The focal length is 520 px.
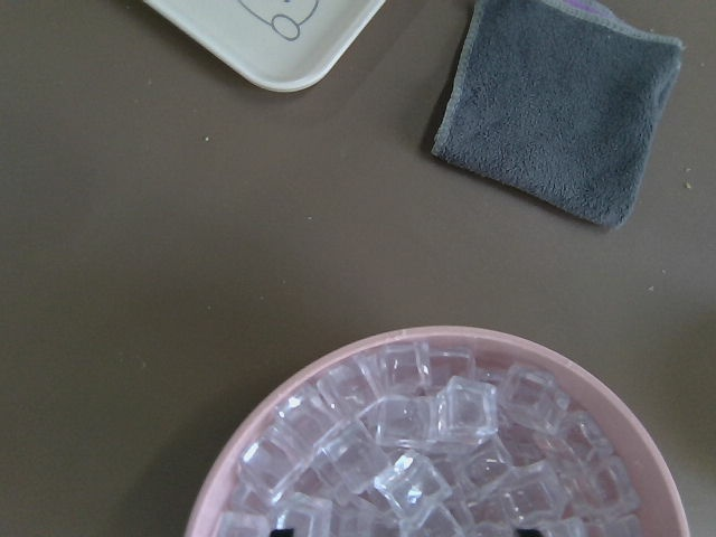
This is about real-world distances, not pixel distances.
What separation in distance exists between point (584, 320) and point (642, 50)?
167 mm

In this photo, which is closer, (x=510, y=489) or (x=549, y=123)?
(x=510, y=489)

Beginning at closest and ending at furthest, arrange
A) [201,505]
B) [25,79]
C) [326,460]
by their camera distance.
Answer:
[201,505], [326,460], [25,79]

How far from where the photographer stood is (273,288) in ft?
0.968

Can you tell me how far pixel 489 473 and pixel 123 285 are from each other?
0.215m

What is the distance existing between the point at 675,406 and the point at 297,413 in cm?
23.5

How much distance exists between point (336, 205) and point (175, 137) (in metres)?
0.100

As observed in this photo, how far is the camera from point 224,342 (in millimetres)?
290

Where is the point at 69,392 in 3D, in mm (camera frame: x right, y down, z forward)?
(-158, 68, 282)

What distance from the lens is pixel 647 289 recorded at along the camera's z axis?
1.024ft

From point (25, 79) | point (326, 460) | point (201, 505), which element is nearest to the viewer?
point (201, 505)

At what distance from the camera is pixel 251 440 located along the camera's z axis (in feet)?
0.686

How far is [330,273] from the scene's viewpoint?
29.8 cm

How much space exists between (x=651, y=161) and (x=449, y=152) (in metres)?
0.130

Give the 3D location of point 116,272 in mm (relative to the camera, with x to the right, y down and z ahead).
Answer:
(-135, 3, 289)

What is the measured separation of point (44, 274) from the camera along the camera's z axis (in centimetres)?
28.6

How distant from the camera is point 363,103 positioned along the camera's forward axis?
307 mm

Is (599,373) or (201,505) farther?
(599,373)

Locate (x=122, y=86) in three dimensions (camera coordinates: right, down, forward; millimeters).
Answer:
(-136, -104, 297)

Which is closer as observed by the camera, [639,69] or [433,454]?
[433,454]

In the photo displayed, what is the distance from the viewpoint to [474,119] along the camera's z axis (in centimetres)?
29.7

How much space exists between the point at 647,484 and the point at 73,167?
0.326m

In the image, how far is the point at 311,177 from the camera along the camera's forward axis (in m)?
0.301
